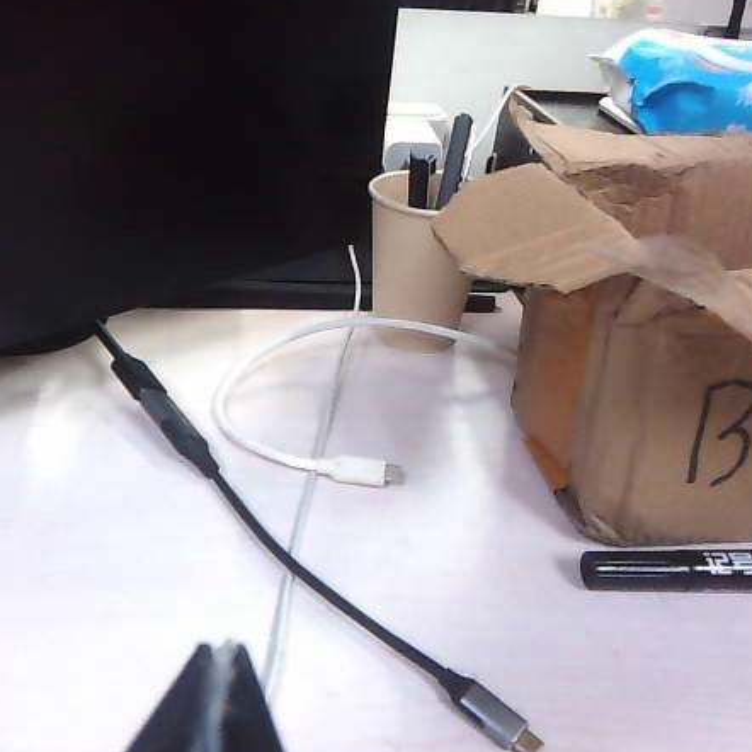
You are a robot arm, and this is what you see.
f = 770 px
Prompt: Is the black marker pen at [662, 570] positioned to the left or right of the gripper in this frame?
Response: right

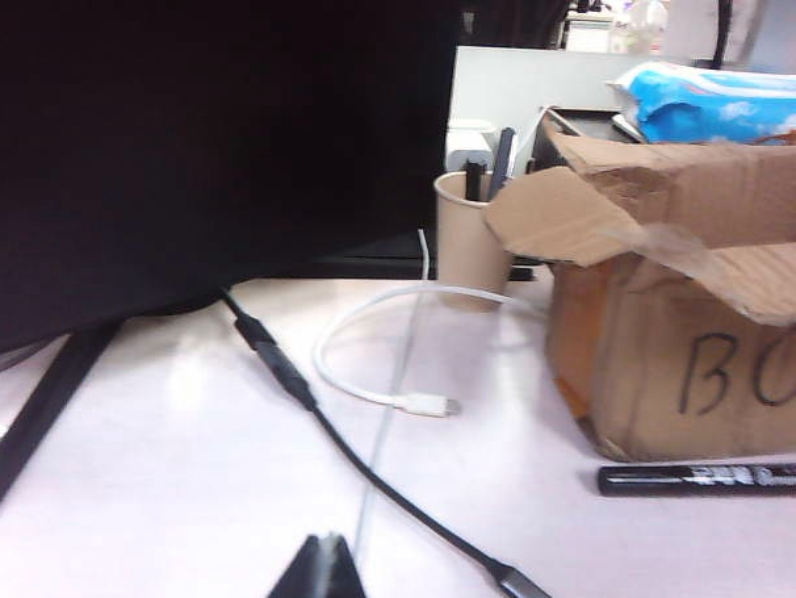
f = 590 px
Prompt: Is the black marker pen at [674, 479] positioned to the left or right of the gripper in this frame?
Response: right

